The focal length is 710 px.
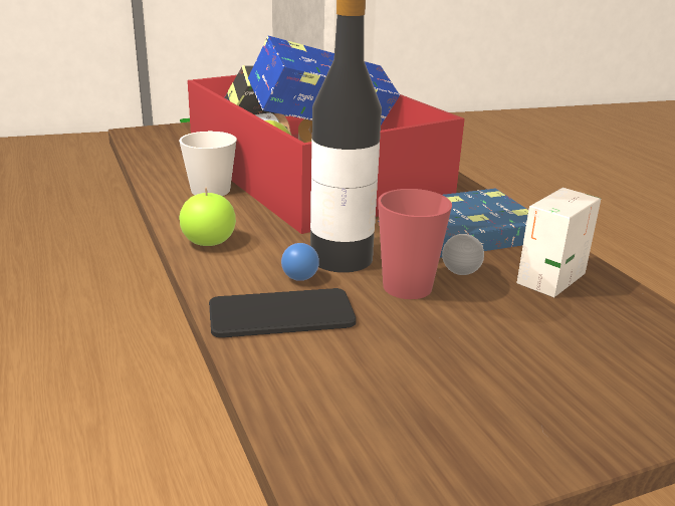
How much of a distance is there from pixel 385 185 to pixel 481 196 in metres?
0.14

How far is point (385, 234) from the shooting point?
29.58 inches

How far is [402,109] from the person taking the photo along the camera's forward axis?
43.11 inches

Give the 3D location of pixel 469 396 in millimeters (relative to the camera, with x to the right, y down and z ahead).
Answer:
(117, 127, 629)

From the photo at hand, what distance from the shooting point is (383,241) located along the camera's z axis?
0.76 m

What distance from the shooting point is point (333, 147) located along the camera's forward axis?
76.1 centimetres

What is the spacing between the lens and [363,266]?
834mm

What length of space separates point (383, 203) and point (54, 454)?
1134 mm

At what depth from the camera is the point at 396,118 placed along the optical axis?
111.3 centimetres

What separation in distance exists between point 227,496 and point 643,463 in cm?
105.9

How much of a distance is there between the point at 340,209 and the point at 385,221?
69 mm

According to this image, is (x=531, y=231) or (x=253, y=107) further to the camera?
(x=253, y=107)

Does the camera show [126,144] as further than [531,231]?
Yes

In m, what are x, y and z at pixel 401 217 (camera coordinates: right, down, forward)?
(0.065, -0.037, 0.724)

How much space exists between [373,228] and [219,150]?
0.28 metres

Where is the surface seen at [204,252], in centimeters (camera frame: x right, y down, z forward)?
(-16.3, -0.1, 86.2)

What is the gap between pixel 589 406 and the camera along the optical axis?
0.62 meters

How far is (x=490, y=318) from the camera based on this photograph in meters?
0.75

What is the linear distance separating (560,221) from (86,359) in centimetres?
145.4

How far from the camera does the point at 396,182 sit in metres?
0.97
